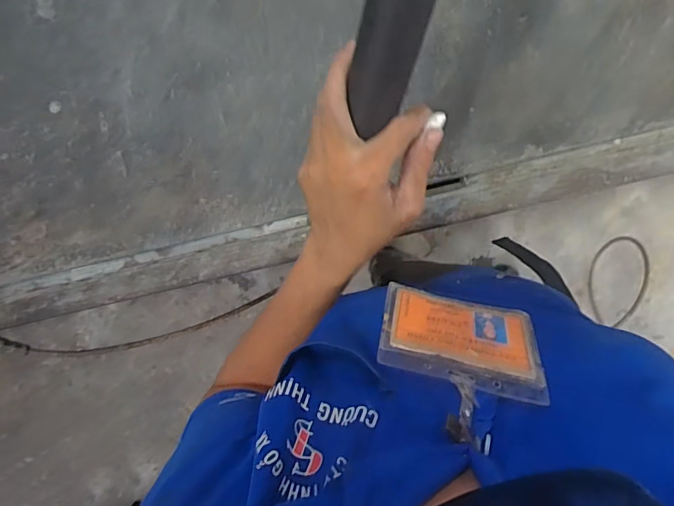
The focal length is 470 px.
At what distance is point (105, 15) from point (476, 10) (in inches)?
21.53

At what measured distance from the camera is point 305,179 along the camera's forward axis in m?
0.338

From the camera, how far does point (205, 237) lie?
72.7 centimetres

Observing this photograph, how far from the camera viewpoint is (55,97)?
0.735m

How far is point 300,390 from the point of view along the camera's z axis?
289 millimetres

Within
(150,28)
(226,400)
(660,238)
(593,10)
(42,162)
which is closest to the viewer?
(226,400)

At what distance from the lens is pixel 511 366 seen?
28.8 cm

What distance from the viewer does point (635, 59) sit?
2.046 ft

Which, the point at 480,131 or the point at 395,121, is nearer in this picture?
the point at 395,121

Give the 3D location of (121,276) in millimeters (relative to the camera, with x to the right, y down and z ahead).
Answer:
(-352, 39, 764)

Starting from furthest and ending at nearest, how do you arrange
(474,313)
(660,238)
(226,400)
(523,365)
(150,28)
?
(660,238) → (150,28) → (226,400) → (474,313) → (523,365)

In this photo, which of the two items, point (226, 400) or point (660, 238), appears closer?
point (226, 400)

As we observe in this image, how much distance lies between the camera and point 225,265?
2.397 feet

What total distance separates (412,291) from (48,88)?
706 mm

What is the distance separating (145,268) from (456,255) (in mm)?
928

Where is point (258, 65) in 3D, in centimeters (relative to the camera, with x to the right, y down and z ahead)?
(-11.6, -27.5, 68.6)

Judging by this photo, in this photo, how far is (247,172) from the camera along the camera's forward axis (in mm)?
700

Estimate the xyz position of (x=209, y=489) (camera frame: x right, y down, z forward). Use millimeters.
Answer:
(-71, 131, 259)

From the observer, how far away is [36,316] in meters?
0.822

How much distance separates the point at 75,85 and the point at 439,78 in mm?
558

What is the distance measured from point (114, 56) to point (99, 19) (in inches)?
2.54

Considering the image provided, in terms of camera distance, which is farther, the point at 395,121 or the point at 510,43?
the point at 510,43

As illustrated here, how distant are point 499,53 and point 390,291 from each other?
1.537 ft
